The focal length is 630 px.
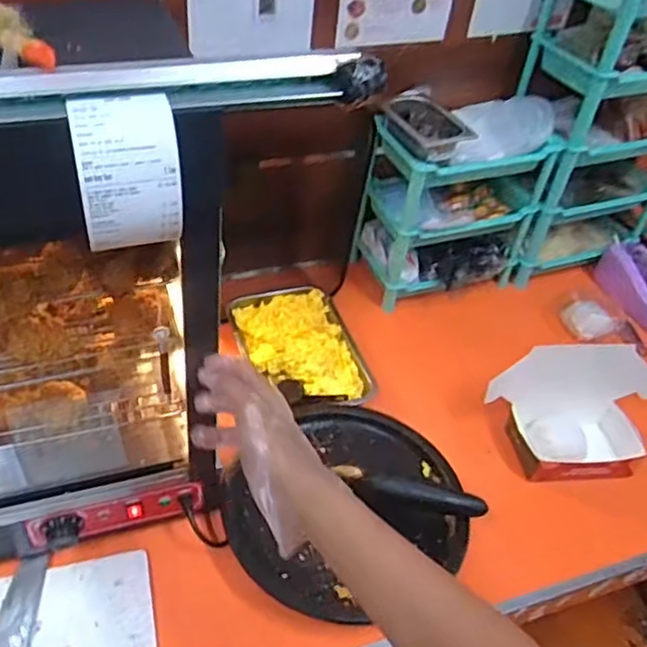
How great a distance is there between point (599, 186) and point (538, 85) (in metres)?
0.298

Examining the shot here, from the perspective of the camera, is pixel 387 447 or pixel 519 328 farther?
pixel 519 328

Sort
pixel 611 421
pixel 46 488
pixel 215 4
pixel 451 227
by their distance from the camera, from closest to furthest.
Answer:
pixel 46 488, pixel 215 4, pixel 611 421, pixel 451 227

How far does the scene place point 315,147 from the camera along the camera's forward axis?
49.41 inches

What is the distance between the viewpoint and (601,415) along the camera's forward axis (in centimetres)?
108.1

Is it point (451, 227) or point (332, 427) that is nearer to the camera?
point (332, 427)

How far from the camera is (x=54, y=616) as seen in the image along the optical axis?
2.617ft

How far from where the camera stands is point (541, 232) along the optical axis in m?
1.322

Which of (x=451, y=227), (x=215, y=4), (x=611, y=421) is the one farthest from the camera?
(x=451, y=227)

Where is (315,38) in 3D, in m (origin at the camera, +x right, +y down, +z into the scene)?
(-0.021, -0.487, 1.069)

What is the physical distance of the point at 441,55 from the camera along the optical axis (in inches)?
46.75

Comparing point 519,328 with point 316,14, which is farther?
point 519,328

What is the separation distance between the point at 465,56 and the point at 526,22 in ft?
0.391

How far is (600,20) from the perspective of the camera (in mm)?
1199

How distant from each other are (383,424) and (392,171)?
1.673ft

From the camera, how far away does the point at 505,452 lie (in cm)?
109.5

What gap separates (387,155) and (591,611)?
115.3cm

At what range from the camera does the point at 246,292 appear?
4.341 feet

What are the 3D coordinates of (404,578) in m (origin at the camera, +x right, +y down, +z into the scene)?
(0.061, 0.204, 0.519)

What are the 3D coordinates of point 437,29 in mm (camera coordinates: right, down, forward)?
(195, -528, 1146)

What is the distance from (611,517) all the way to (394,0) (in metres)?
0.932

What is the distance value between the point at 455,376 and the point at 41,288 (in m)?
0.851

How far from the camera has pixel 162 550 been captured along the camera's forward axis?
2.896ft
